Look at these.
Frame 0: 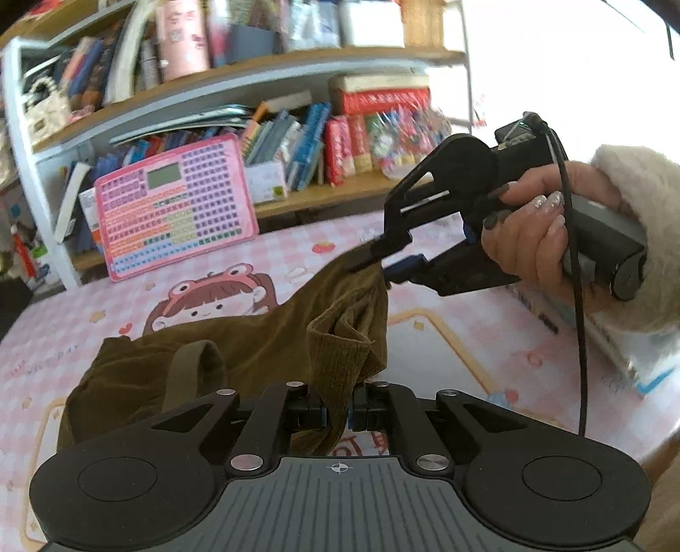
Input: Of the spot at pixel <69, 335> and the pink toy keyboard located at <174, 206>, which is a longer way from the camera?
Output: The pink toy keyboard located at <174, 206>.
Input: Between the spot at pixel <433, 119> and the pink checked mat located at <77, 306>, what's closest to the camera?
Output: The pink checked mat located at <77, 306>.
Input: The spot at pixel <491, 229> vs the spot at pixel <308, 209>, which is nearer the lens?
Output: The spot at pixel <491, 229>.
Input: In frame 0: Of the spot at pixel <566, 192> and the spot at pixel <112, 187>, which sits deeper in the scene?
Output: The spot at pixel <112, 187>.
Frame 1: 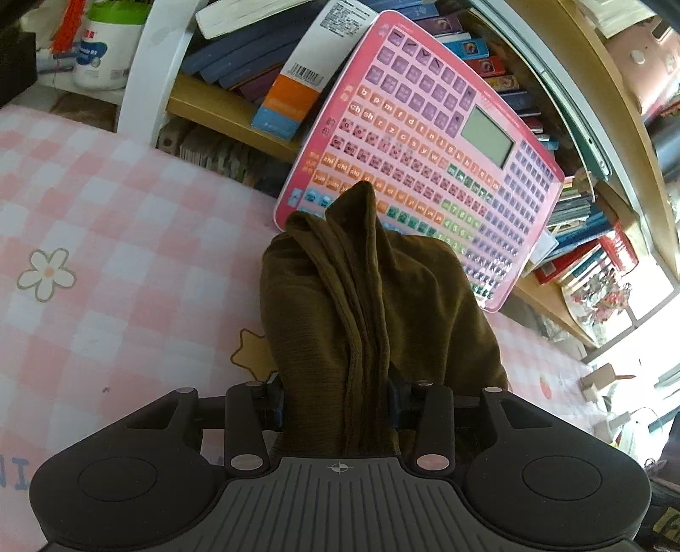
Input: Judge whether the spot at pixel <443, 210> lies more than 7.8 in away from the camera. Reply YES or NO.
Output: YES.
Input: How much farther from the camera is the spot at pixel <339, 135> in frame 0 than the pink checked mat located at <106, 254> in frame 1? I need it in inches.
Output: 17.6 in.
